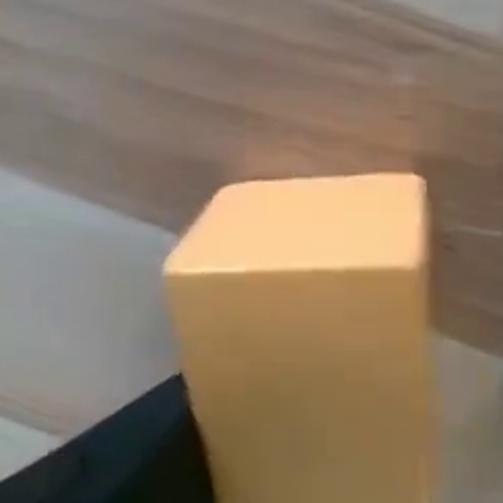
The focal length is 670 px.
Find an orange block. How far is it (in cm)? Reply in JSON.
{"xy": [295, 266], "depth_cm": 7.5}
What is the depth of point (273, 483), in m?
0.089
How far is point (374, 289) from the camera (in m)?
0.075
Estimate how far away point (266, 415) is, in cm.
8.4
